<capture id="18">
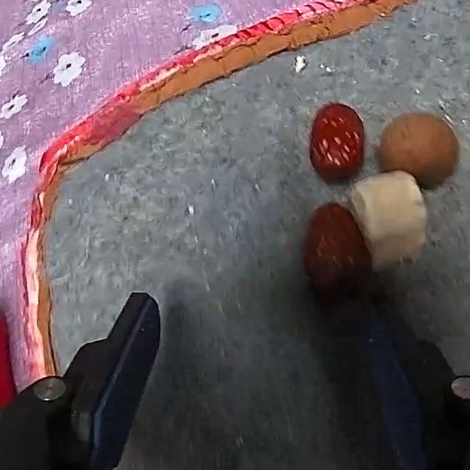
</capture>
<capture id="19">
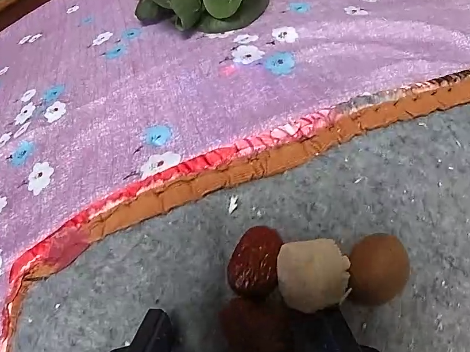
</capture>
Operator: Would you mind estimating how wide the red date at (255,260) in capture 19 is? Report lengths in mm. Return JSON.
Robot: {"result_mm": 17}
